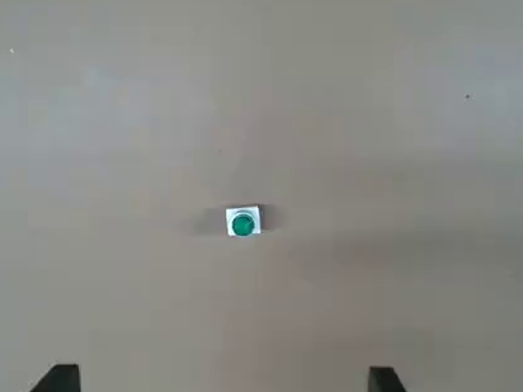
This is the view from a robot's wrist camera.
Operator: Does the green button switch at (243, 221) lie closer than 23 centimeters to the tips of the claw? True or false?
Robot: False.
